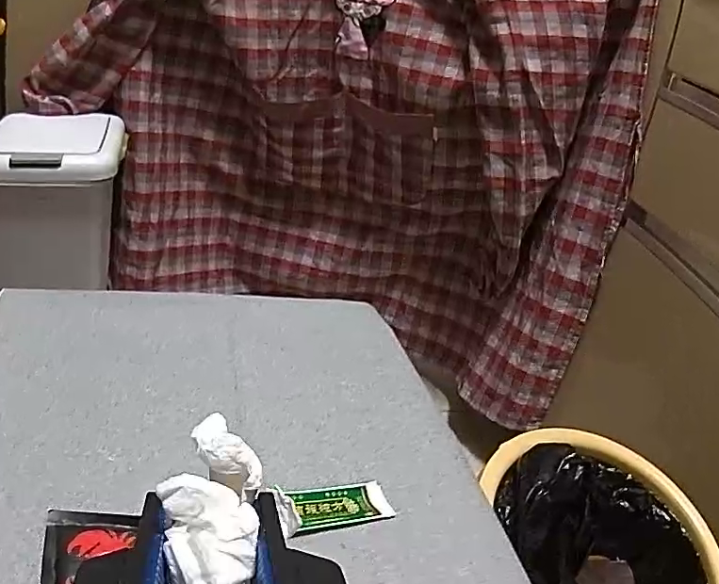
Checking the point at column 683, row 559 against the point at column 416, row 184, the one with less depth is the point at column 683, row 559.
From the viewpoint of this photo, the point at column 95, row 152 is 63.5 cm away.
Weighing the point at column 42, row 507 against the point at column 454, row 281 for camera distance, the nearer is the point at column 42, row 507.
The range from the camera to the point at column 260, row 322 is 47.9 cm.
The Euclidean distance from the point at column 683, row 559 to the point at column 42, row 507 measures 54.4 cm.
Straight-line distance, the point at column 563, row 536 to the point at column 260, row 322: 35.8 cm.
